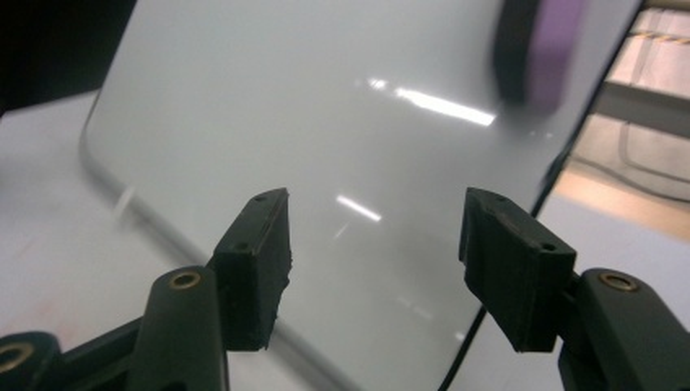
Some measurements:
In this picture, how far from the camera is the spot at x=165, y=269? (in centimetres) 27.9 centimetres.
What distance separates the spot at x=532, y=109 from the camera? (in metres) 0.165 metres from the camera.
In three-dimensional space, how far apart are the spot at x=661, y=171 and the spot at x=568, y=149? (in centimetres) Approximately 203.0 centimetres.
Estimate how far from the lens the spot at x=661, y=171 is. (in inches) Depth: 64.6 inches.
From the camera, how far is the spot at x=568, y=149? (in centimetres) Roughly 15.7 centimetres.
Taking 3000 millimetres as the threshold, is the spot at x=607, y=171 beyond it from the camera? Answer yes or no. No
